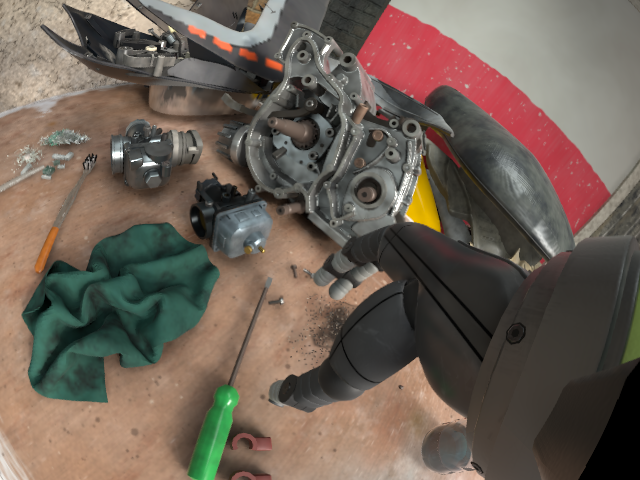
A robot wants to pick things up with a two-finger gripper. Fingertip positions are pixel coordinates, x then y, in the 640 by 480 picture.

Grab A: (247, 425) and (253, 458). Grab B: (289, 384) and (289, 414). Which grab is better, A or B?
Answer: A

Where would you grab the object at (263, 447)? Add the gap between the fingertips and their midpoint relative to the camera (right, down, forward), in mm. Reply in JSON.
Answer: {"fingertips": [[220, 441], [276, 441]], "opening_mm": 45, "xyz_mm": [-54, 154, 161]}

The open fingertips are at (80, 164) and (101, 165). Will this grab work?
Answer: Yes

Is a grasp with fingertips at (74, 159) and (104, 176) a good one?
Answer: Yes

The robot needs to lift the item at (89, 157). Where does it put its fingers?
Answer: [[79, 164], [101, 167]]

